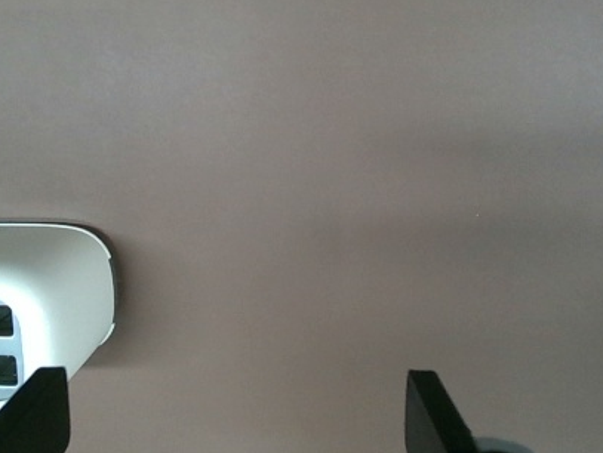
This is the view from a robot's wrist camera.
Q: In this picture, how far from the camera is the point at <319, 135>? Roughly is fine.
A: It's 57 cm away.
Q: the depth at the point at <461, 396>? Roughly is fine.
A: Around 63 cm.
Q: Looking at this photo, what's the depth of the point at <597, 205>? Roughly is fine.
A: I'd say 59 cm.
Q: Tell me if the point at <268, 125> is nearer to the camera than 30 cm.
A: No.
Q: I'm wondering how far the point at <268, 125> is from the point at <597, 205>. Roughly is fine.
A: roughly 34 cm
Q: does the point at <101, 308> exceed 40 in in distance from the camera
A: No.
